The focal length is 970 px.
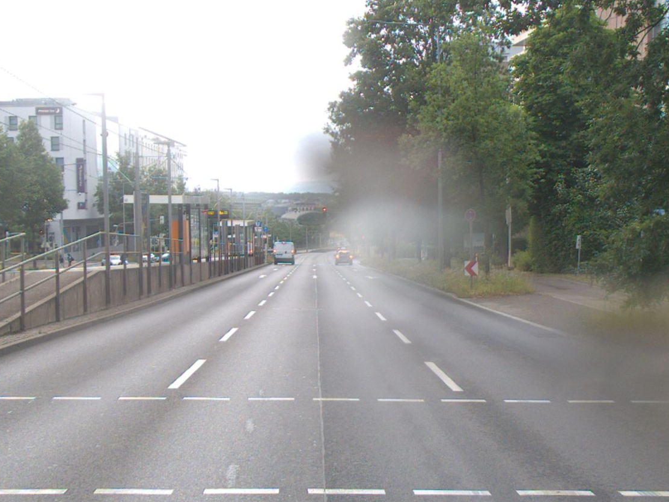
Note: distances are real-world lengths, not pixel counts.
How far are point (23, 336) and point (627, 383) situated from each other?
9836 millimetres

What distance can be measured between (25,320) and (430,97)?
23648mm

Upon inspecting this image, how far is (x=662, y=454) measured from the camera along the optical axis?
763cm

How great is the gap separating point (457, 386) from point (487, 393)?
0.50 metres

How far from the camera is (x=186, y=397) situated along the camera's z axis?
10.6m

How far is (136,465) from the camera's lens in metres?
7.07

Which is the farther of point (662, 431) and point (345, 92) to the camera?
point (345, 92)

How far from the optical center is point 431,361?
1421 cm

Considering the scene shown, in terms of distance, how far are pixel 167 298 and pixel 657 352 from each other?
1865cm

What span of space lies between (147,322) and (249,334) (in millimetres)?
3742

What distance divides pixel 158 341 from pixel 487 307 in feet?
42.9

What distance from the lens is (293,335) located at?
1847 centimetres

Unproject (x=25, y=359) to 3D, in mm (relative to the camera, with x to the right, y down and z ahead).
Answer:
(-4454, 1497, 14008)

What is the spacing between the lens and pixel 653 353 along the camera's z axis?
14.3 meters

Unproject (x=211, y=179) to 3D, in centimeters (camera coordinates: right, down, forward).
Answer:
(-674, -374, 5306)

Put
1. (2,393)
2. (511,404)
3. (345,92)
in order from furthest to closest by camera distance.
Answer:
(345,92) → (2,393) → (511,404)

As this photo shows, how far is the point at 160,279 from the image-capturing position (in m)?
32.6

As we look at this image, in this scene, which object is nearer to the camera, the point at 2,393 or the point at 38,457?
the point at 38,457

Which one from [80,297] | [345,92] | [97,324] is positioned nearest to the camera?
[97,324]

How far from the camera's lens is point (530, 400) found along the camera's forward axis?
10518mm

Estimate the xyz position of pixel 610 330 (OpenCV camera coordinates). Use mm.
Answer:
(5058, 1390, 17780)

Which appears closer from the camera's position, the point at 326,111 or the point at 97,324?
the point at 97,324

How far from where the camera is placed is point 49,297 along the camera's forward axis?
19644 millimetres
